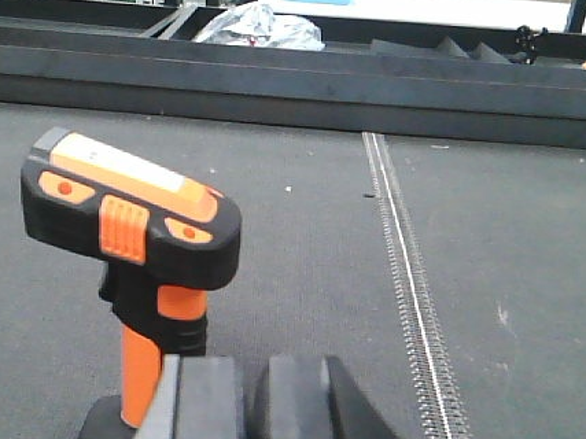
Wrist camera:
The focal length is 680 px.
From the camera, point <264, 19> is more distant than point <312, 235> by 101.2 cm.
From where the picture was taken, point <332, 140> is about 90.6 cm away.
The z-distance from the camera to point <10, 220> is 64.7 cm.
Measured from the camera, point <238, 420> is 9.6 cm away.
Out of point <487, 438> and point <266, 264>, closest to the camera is point <487, 438>.
